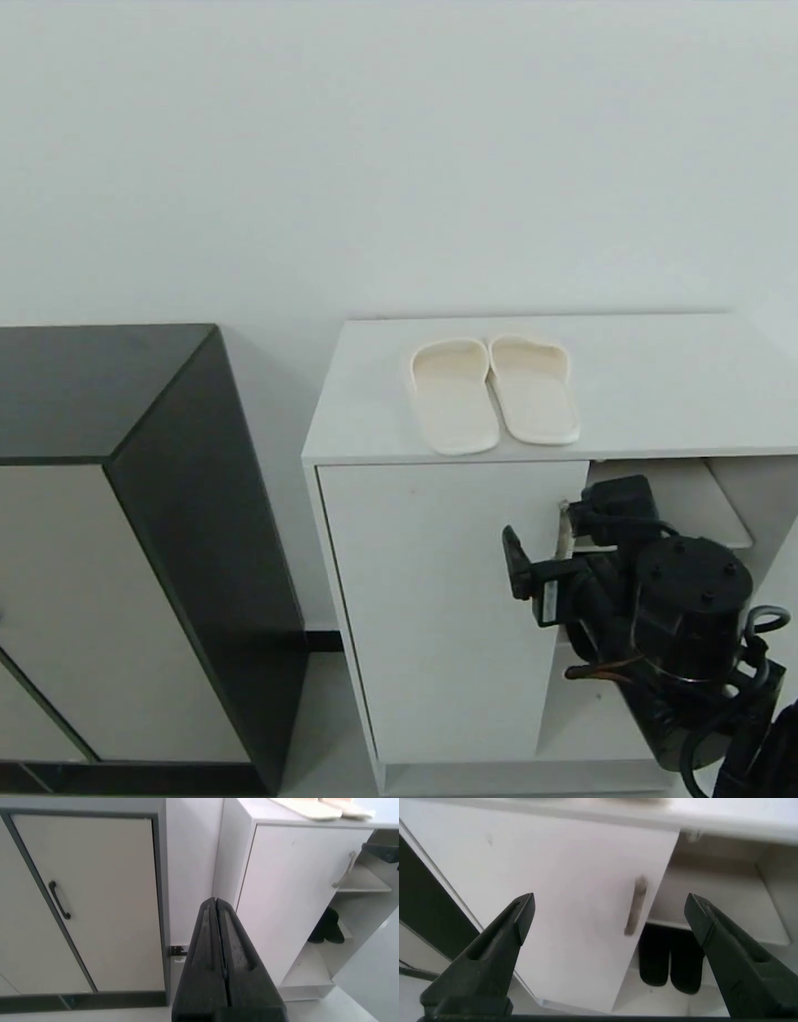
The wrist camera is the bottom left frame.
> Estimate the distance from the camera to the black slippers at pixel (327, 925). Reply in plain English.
Depth: 78 centimetres.
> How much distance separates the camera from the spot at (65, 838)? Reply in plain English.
Close to 43 centimetres.
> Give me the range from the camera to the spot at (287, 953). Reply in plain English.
70 centimetres, roughly.
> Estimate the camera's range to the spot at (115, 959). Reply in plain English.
The camera is 66 centimetres from the spot at (115, 959).
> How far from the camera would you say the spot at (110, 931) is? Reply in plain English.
Maybe 59 centimetres.
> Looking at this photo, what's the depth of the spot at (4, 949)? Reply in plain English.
Looks like 61 centimetres.
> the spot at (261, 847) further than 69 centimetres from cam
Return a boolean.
False
